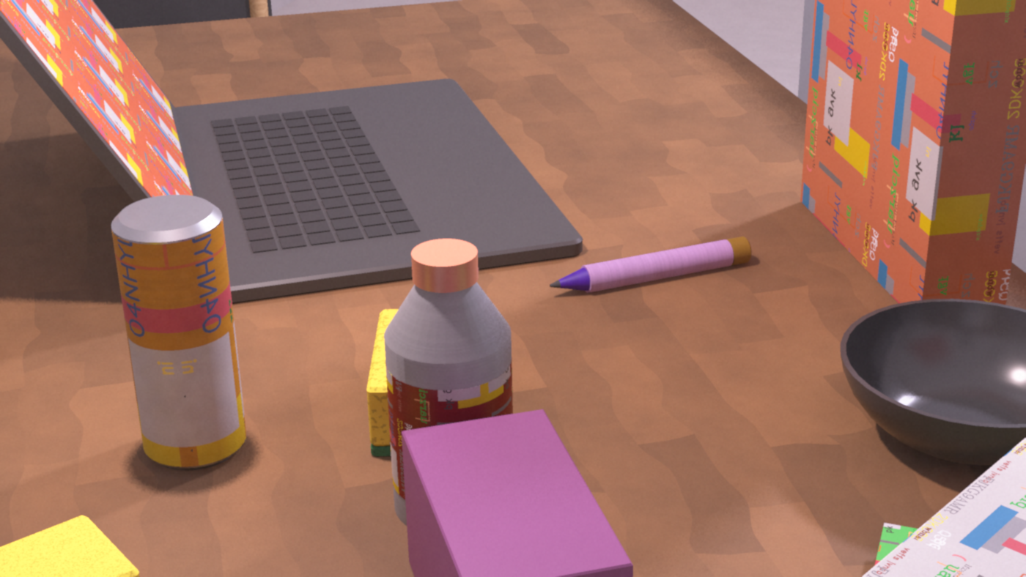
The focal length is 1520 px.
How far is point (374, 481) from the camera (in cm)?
76.3
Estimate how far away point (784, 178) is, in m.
1.116
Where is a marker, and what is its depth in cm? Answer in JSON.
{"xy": [657, 265], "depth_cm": 95.5}
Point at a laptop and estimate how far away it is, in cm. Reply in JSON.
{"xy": [297, 162], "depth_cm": 112.4}
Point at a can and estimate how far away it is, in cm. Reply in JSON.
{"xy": [180, 330], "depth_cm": 73.5}
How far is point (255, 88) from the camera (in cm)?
132.2
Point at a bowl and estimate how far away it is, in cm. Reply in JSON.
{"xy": [942, 376], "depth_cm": 83.1}
